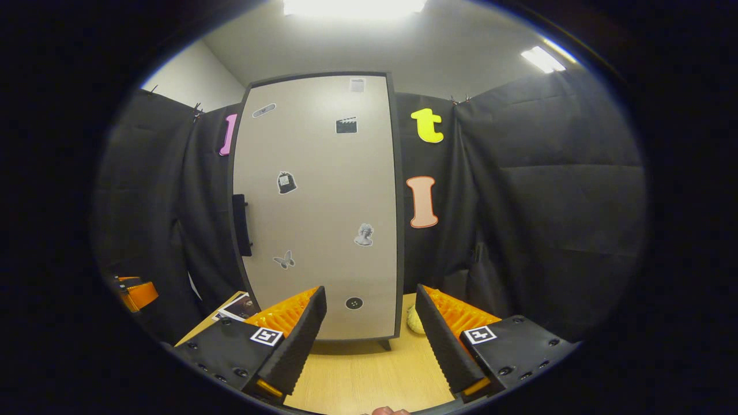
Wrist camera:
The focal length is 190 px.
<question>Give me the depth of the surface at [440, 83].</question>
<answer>The camera is 1130 mm from the surface at [440, 83].</answer>
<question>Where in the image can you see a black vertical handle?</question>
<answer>[242, 225]</answer>
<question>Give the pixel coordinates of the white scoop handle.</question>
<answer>The camera can't see the white scoop handle from here.</answer>
